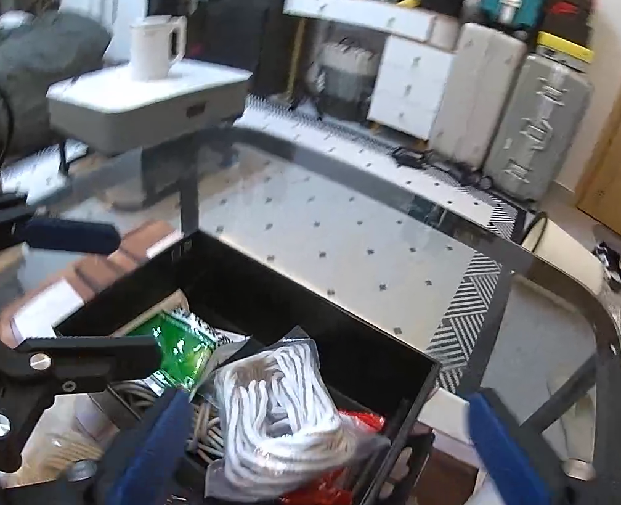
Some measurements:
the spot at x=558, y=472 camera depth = 6 cm
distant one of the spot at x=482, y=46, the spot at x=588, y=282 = the spot at x=482, y=46
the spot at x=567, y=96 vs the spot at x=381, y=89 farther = the spot at x=381, y=89
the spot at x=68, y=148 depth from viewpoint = 130 cm
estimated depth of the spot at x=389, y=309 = 33 cm
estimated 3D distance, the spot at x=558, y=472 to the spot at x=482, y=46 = 177 cm
